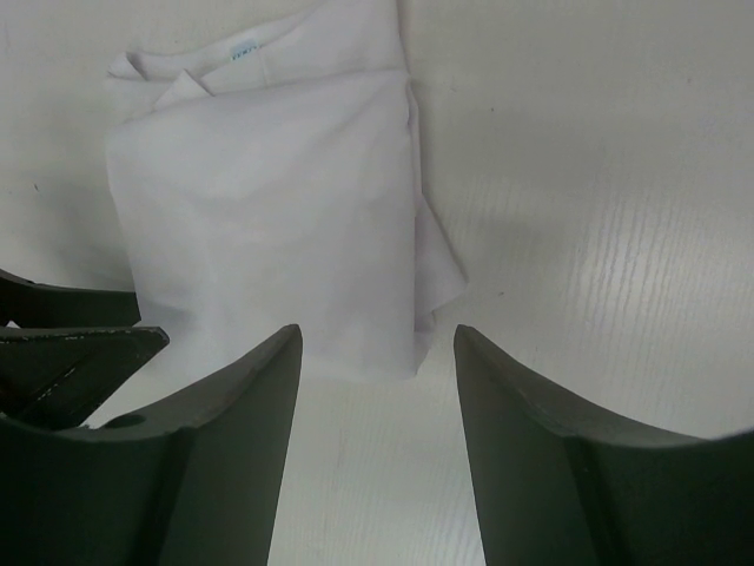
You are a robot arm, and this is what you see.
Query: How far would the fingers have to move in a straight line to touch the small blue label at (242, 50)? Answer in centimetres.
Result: 24.1 cm
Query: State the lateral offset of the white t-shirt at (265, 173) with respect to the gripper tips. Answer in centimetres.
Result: left 7.2 cm
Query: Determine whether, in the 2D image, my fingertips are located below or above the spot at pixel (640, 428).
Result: above
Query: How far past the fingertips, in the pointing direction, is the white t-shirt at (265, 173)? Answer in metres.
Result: 0.167 m
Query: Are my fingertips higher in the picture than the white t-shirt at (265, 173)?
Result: no
